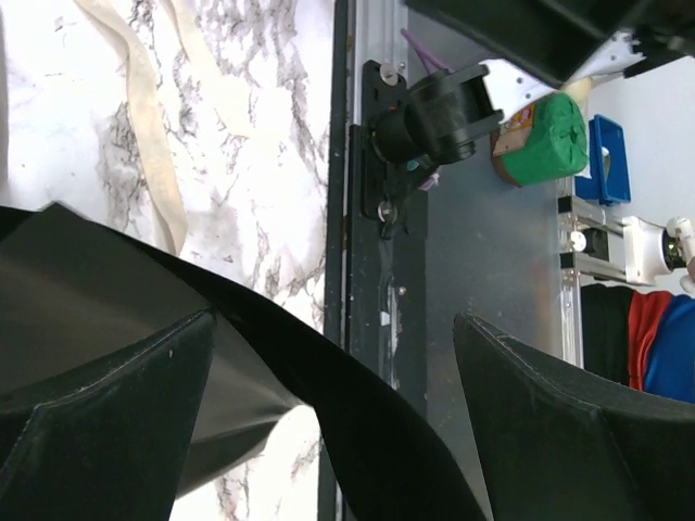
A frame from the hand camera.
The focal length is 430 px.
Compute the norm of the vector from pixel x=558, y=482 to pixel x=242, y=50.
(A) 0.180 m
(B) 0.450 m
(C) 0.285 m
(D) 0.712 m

B

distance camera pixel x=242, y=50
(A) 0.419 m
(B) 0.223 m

A

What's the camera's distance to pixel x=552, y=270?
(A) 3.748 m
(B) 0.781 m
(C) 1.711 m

B

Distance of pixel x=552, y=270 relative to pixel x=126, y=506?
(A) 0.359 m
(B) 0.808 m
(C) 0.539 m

B

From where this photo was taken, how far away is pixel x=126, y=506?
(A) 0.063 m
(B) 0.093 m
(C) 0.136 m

B

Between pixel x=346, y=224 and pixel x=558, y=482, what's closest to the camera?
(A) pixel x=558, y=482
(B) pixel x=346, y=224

A

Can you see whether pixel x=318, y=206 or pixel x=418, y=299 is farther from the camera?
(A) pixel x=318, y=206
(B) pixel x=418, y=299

B

